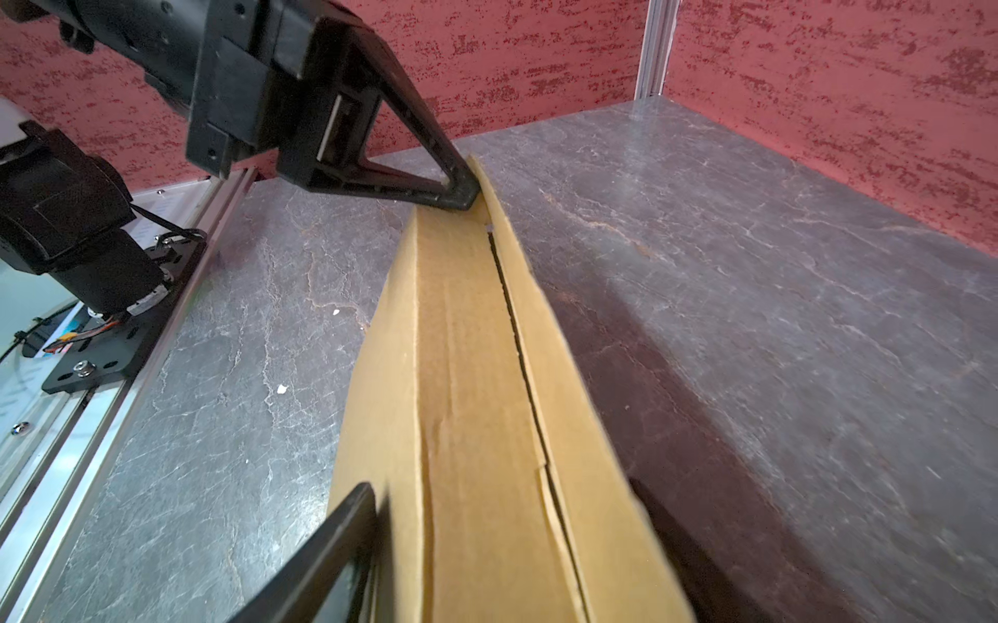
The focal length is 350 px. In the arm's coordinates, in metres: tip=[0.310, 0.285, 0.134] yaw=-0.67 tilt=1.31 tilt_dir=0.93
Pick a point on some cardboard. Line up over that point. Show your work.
Cardboard: pixel (514, 528)
Where the gripper would land: (489, 502)
Offset right in the image ≈ 0.006 m
Offset up in the image ≈ -0.013 m
Image right, in the arm's axes = (cos(yaw), sin(yaw)) = (cos(-0.67), sin(-0.67)) = (0.784, -0.621)
Image up, in the arm's axes = (-sin(yaw), cos(yaw)) = (0.621, 0.784)
Move = offset right × image right + offset up × image up = 0.006 × (0.784, -0.621) + (-0.013) × (0.621, 0.784) = (-0.003, -0.014) m
Goal = tip + move = (0.310, 0.285) + (-0.003, -0.014) = (0.307, 0.271) m
Distance to move = √((-0.003)² + (-0.014)²) = 0.014 m
Lined up before moving (within 0.02 m)? 0.014 < 0.02, so yes
